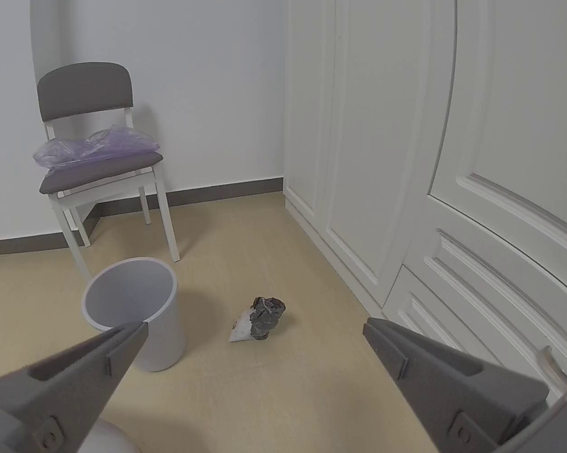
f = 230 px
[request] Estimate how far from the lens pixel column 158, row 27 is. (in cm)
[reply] About 76.7 cm.
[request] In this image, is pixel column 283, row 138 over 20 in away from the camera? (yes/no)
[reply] Yes.
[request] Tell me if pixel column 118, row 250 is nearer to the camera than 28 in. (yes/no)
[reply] No.
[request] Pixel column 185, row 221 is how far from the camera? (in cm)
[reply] About 113.9 cm.
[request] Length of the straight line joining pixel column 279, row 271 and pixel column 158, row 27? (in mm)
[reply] About 1236 mm.
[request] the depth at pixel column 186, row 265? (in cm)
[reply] About 87.4 cm.
